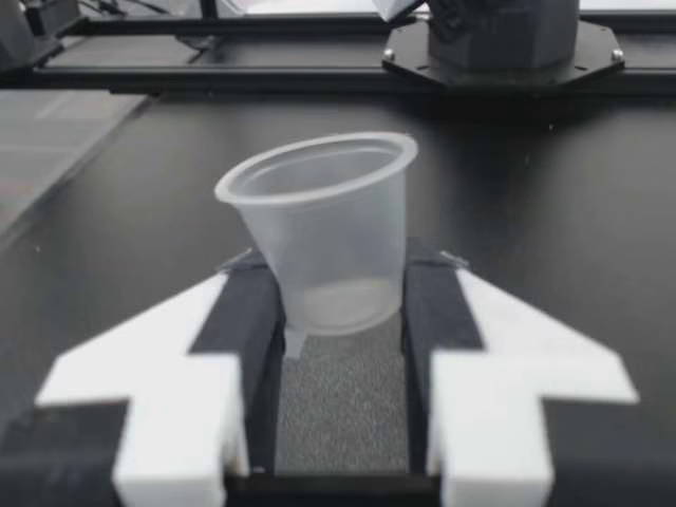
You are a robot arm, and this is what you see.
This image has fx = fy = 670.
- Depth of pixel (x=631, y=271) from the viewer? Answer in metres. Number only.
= 0.355
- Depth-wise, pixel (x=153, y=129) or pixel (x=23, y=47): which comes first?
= pixel (x=153, y=129)
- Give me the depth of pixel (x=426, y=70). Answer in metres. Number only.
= 0.546
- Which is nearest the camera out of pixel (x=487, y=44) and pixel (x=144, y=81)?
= pixel (x=487, y=44)
